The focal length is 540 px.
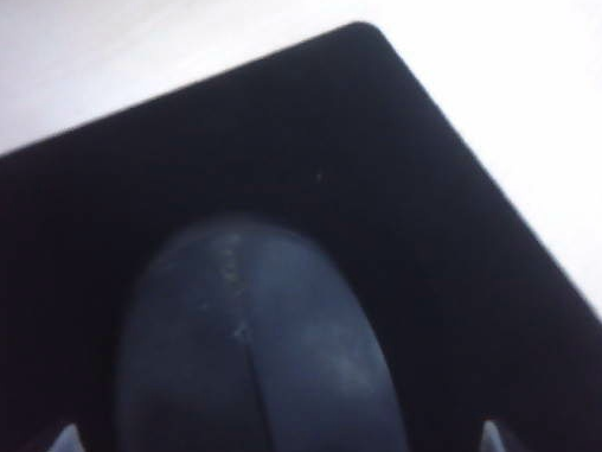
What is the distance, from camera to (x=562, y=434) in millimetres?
142

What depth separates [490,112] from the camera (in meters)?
0.180

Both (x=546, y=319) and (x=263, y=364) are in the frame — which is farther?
(x=546, y=319)

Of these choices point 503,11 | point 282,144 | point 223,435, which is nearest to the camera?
point 223,435

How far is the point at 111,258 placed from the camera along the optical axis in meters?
0.153

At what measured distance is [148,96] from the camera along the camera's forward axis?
17.4 cm

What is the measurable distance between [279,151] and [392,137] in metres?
0.037

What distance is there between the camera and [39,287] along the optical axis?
14.9cm

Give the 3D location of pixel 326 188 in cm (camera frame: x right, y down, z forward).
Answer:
(0.8, -1.2, 16.4)

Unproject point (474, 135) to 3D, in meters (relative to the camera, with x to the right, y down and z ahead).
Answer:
(0.058, -0.030, 0.176)

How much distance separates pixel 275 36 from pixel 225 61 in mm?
20

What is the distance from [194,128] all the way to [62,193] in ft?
0.139

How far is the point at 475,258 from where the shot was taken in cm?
15.9

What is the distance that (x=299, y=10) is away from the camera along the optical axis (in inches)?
7.53

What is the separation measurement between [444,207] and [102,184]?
0.337ft

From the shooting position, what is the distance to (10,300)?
5.81 inches

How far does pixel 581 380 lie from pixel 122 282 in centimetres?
12.9

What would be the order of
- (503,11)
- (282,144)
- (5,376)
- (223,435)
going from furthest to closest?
(503,11), (282,144), (5,376), (223,435)

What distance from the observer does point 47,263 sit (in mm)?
152

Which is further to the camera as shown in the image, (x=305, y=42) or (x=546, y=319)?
(x=305, y=42)

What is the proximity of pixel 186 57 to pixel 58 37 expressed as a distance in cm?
4.2

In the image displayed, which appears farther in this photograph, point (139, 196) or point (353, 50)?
point (353, 50)

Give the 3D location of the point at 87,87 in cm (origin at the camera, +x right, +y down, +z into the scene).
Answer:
(-6.7, -4.4, 17.4)
